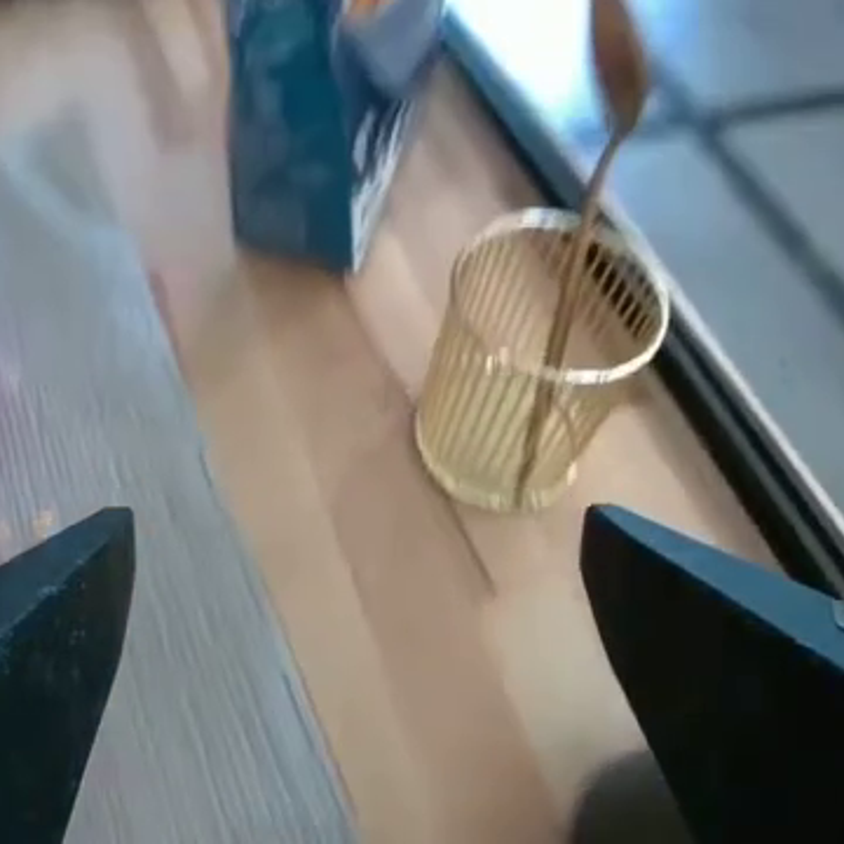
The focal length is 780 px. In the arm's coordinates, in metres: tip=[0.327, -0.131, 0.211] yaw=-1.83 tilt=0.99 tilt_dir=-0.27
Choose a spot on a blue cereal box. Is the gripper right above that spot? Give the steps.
Blue cereal box: pixel (334, 57)
Where the gripper would land: (328, 817)
Gap right in the image ≈ 0.000 m
Gap up in the image ≈ 0.263 m
Image right, in the arm's axes = (cos(yaw), sin(yaw)) = (cos(-1.83), sin(-1.83)) = (-0.256, -0.967)
Image up, in the arm's axes = (-sin(yaw), cos(yaw)) = (0.967, -0.256)
Move = gap right × image right + gap up × image up = 0.000 × (-0.256, -0.967) + 0.263 × (0.967, -0.256) = (0.254, -0.067) m
Target = tip + move = (0.327, -0.131) + (0.254, -0.067) = (0.581, -0.198) m
Length of the move = √(0.254² + (-0.067)²) = 0.263 m
Lined up (within 0.02 m)? 0.263 ≥ 0.02, so no
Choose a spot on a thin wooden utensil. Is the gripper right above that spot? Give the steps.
Thin wooden utensil: pixel (620, 59)
Where the gripper would land: (328, 817)
Gap right in the image ≈ 0.094 m
Gap up in the image ≈ 0.204 m
Image right, in the arm's axes = (cos(yaw), sin(yaw)) = (cos(-1.83), sin(-1.83)) = (-0.256, -0.967)
Image up, in the arm's axes = (-sin(yaw), cos(yaw)) = (0.967, -0.256)
Move = gap right × image right + gap up × image up = 0.094 × (-0.256, -0.967) + 0.204 × (0.967, -0.256) = (0.173, -0.143) m
Target = tip + move = (0.327, -0.131) + (0.173, -0.143) = (0.500, -0.274) m
Length of the move = √(0.173² + (-0.143)²) = 0.224 m
Lined up (within 0.02 m)? 0.224 ≥ 0.02, so no
